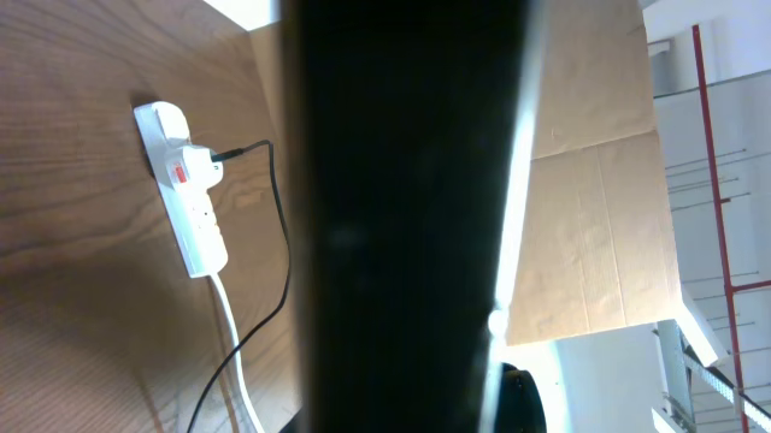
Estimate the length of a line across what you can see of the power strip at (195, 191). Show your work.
Physical span ≈ 20.1 cm
Edges: (166, 103), (221, 268)
Apparent span = √((221 − 166)² + (268 − 103)²) = 174 px
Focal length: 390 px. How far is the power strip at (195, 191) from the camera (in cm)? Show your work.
Depth = focal length × physical span / apparent span = 390 × 20.1 / 174 = 45.1 cm
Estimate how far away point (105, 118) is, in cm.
38.3
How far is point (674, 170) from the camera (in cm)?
276.7
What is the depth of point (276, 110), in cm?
84.0
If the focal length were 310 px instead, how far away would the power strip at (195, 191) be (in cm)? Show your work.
Depth = focal length × physical span / apparent span = 310 × 20.1 / 174 = 35.8 cm
